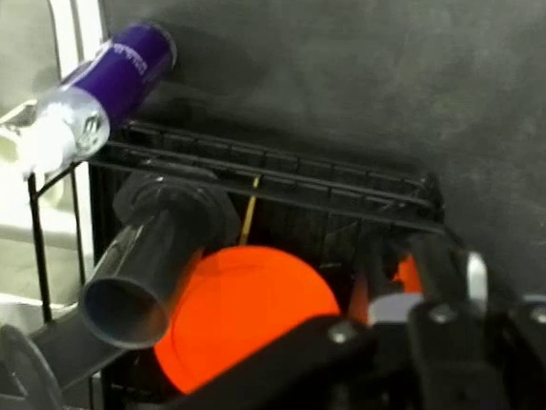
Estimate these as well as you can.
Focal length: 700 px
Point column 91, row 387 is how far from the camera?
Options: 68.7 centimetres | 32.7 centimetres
68.7 centimetres
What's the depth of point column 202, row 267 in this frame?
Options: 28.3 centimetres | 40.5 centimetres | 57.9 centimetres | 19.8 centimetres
57.9 centimetres
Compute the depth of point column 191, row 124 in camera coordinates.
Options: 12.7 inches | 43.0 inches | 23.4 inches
23.4 inches
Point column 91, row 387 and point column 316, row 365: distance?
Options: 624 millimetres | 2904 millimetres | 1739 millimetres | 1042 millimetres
624 millimetres
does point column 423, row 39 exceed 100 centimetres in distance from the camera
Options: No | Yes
No
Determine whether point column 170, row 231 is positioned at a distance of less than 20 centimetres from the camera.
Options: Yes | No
No
